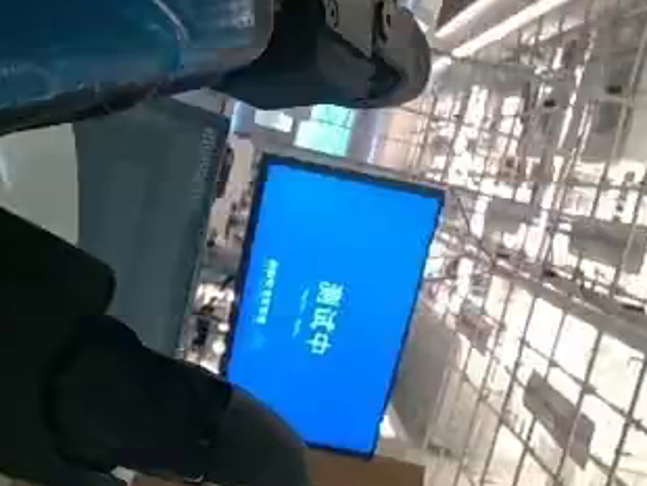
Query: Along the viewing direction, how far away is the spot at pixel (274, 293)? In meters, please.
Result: 1.55 meters
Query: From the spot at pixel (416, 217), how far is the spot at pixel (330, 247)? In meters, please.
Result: 0.17 meters
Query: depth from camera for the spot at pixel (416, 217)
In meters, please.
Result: 1.54 meters
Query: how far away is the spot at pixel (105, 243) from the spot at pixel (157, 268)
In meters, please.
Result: 0.10 meters
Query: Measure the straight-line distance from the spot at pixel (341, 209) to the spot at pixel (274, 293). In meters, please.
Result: 0.20 meters
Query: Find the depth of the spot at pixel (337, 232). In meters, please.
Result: 1.53 meters
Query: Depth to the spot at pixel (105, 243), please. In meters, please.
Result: 1.35 meters
